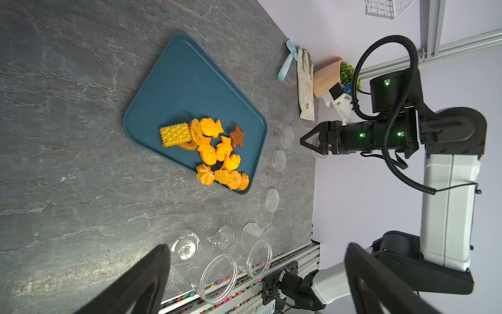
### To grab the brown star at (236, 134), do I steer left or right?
left

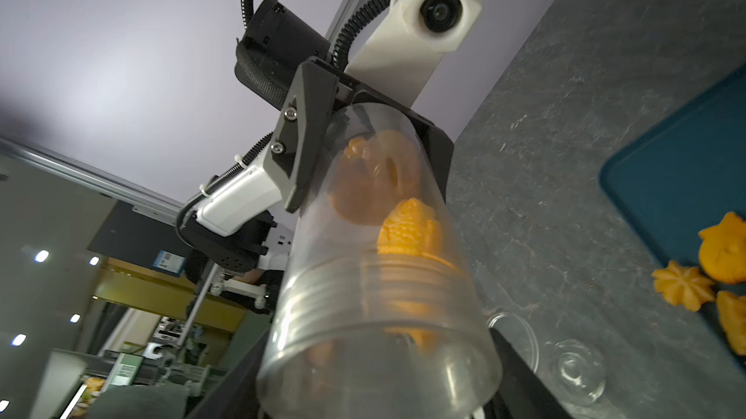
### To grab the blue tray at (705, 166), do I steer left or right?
right

